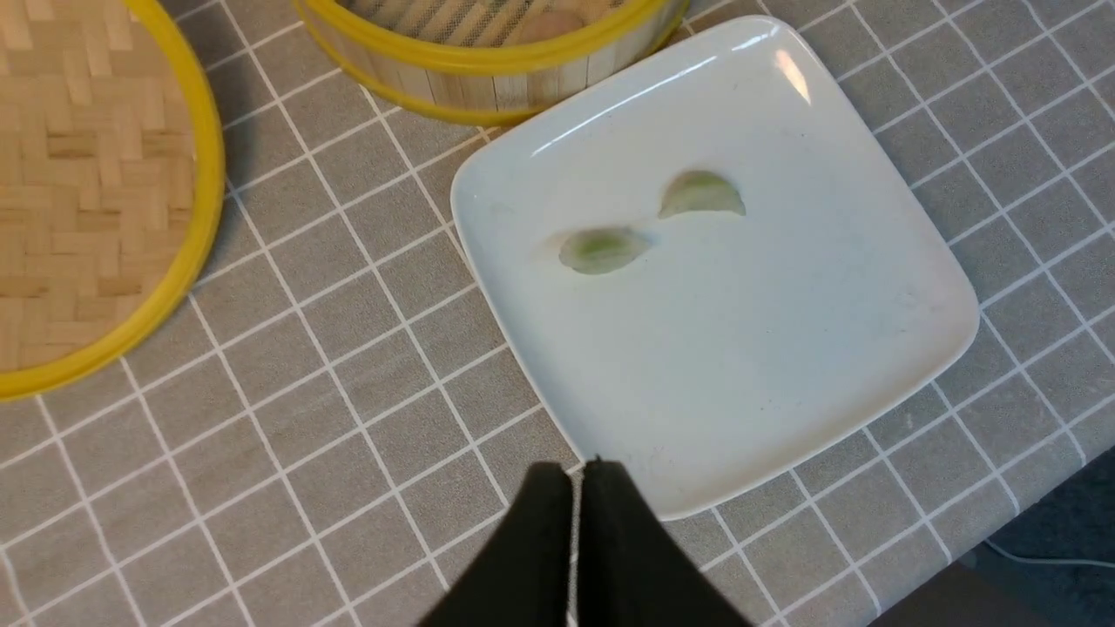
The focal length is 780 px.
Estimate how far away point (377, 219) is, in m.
0.454
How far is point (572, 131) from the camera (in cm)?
45.6
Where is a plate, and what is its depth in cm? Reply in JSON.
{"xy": [714, 358], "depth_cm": 43.7}
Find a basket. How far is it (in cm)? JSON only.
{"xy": [458, 70], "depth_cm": 40.7}
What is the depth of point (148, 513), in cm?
41.6
